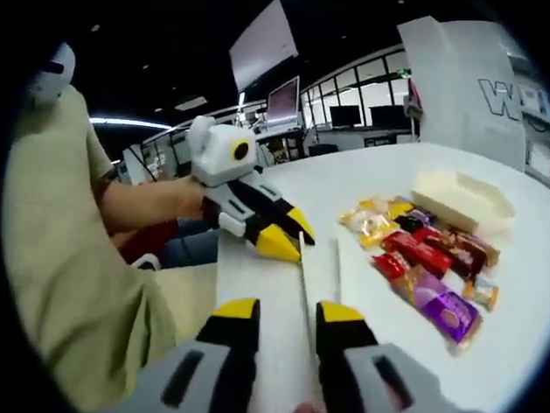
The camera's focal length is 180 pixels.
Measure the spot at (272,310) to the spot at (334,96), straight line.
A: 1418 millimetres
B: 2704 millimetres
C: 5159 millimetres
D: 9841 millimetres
C: 5159 millimetres
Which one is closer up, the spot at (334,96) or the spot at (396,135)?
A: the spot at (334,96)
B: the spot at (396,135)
B: the spot at (396,135)
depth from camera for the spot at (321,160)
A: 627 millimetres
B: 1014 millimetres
A: 627 millimetres
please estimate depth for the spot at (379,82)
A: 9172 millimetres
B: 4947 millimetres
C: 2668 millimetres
C: 2668 millimetres
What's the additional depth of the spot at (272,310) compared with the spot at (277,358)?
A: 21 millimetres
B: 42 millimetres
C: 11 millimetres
B: 42 millimetres
